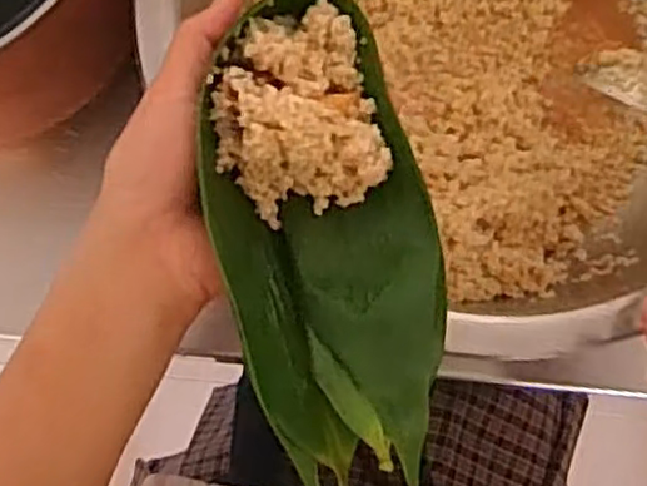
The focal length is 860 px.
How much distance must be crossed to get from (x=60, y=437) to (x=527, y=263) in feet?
0.787

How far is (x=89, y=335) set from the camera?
30.2 cm

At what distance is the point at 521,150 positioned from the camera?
1.489 feet

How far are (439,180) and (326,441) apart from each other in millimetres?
181

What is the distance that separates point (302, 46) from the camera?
13.16 inches

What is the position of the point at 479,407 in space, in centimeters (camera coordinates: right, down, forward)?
(10.1, 10.6, 54.7)

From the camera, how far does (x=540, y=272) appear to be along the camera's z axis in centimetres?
43.2

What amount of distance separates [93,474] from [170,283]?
83mm

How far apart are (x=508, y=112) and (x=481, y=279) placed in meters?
0.098

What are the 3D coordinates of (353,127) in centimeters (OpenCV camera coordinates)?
(1.1, -4.2, 32.4)

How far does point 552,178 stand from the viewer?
1.522 feet

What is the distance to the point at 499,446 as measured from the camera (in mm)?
547

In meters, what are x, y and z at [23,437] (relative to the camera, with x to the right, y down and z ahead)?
(-0.110, 0.071, 0.305)

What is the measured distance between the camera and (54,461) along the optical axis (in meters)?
0.305

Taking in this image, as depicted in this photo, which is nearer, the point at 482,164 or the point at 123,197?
the point at 123,197

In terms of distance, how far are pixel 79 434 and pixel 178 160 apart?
0.105 metres

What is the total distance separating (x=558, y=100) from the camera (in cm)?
49.2

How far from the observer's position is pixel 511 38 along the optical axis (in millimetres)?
493

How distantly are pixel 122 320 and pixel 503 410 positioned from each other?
32.5 centimetres
